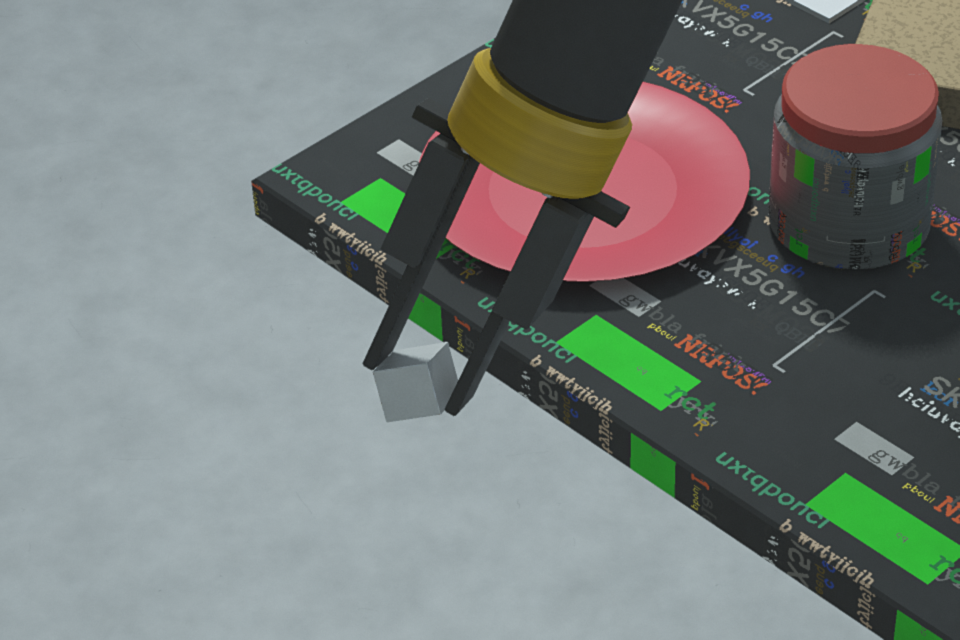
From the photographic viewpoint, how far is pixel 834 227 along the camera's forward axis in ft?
4.33

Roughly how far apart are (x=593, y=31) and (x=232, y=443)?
154.6cm

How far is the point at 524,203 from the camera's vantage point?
1.39 meters

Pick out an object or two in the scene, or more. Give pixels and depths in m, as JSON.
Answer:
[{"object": "jar", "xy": [854, 157], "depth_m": 1.292}]

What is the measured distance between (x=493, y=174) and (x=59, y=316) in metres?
1.21

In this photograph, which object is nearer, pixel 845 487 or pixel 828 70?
pixel 845 487

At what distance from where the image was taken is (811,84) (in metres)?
1.31

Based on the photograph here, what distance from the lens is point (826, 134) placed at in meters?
1.29

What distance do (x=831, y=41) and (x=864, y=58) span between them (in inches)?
7.08

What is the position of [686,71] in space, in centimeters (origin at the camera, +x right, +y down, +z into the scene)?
(12.5, -15.0, 148.9)

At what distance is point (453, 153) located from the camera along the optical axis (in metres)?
0.92

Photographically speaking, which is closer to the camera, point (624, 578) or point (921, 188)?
point (921, 188)

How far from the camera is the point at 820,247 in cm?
133.4

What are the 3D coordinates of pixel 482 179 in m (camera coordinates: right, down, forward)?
(0.001, -0.080, 1.407)

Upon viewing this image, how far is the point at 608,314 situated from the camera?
1325mm

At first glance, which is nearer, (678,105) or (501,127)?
(501,127)

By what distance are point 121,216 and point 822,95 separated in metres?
1.46

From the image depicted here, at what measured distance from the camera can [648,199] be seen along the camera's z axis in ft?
4.57
